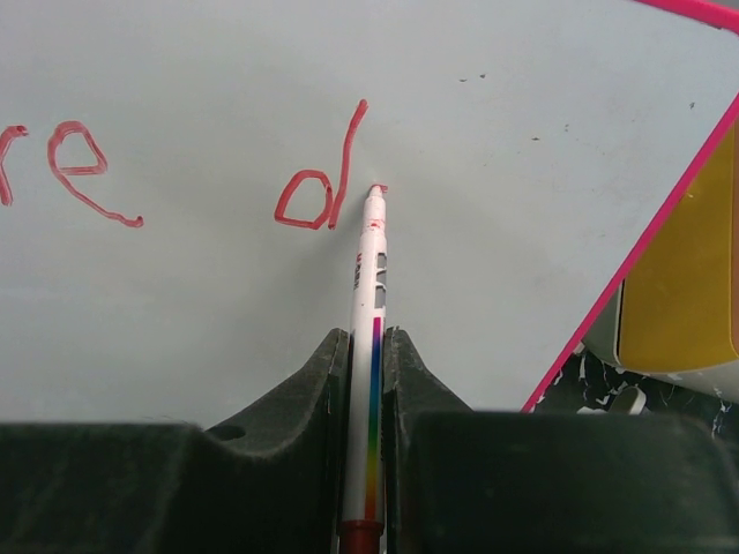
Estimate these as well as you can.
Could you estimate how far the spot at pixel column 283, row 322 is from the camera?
~23.0 cm
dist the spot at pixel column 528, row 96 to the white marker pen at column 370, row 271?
~8.7 cm
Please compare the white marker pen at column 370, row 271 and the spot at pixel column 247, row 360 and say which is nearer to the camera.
The white marker pen at column 370, row 271
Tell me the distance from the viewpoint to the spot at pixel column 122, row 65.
~15.7 cm
